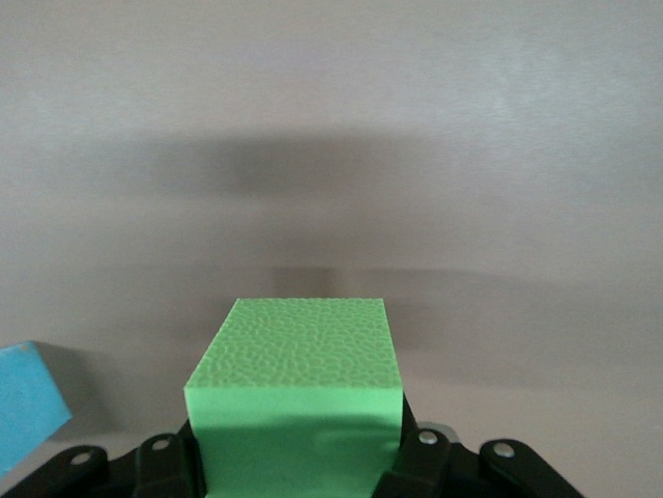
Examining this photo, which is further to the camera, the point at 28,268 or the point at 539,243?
the point at 28,268

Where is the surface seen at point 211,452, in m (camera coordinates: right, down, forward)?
(-0.036, 0.059, 0.116)

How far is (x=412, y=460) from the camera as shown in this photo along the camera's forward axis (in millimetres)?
102

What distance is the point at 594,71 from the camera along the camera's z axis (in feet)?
0.595

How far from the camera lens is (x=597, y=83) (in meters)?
0.182

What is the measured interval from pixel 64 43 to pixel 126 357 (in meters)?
0.186

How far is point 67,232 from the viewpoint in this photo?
0.240 metres

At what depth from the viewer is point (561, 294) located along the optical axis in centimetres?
21.1

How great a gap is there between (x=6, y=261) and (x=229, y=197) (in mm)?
157

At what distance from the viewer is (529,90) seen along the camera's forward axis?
0.187 metres

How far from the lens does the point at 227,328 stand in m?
0.141

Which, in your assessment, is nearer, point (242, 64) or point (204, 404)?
point (204, 404)

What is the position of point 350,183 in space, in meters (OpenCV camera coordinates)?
(0.009, -0.035, 0.210)

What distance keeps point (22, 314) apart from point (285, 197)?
19.7cm

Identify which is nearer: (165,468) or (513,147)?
(165,468)

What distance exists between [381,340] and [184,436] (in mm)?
66

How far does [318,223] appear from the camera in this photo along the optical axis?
21.8 cm
